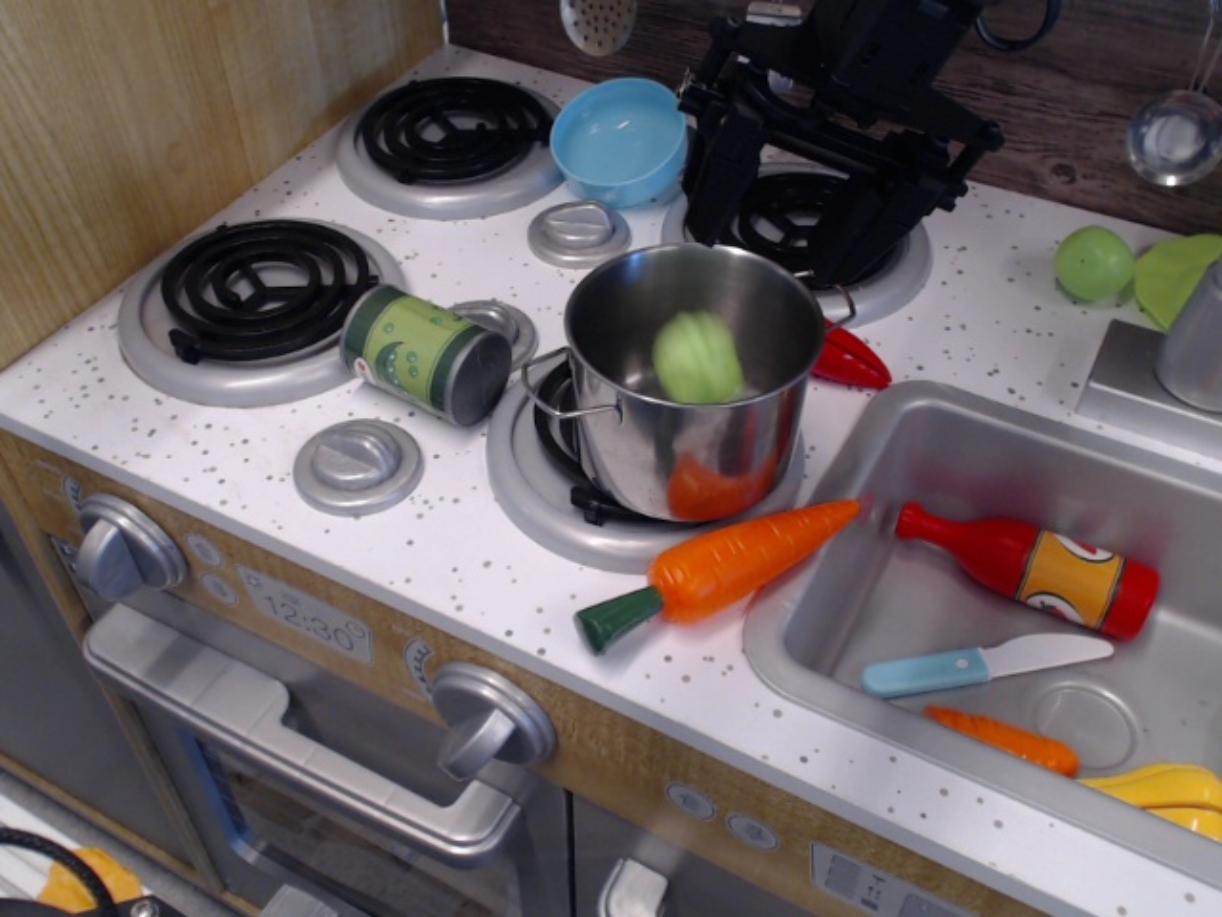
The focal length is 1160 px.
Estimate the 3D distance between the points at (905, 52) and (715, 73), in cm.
5.6
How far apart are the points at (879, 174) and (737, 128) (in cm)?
5.4
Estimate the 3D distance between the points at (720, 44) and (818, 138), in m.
0.04
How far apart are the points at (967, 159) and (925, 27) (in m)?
0.06
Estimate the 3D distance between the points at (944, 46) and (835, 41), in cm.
3.2
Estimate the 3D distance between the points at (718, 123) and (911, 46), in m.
0.06
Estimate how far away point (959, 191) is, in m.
0.38
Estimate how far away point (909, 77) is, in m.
0.34
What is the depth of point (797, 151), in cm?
36.6
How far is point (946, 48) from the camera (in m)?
0.33
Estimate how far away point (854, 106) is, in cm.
34.5
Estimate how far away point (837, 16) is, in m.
0.35
